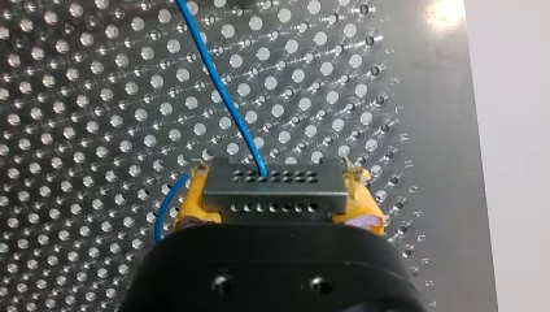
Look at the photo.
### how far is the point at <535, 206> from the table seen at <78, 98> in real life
13.9 inches or so.

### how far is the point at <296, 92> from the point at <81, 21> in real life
6.3 inches or so.

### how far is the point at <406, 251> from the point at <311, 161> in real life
4.1 inches or so.

